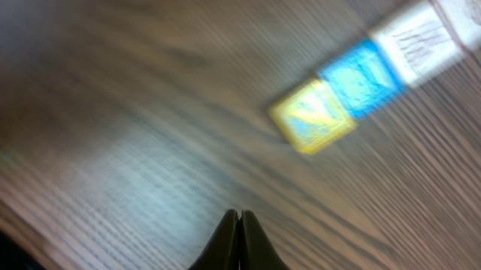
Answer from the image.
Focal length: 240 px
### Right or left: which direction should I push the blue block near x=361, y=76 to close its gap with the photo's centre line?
left

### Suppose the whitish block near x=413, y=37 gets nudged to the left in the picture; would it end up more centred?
yes

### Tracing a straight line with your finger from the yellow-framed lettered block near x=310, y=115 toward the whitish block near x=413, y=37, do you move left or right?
right

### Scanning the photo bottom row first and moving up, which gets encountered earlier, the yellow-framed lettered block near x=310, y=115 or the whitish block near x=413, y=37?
the yellow-framed lettered block

